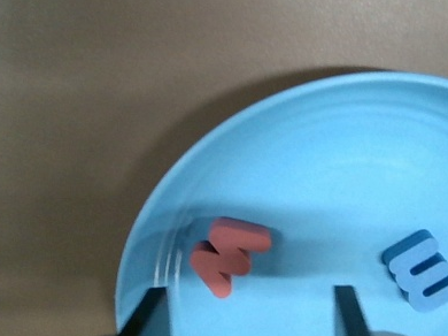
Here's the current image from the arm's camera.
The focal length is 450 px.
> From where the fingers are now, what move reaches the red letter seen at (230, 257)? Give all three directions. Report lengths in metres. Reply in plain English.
To get to the red letter seen at (230, 257): 0.01 m to the left, 0.01 m up and 0.02 m forward.
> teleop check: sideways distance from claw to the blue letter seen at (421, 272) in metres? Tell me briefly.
0.07 m to the right or so.
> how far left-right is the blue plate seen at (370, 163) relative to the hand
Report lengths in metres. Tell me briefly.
Around 0.05 m to the right.
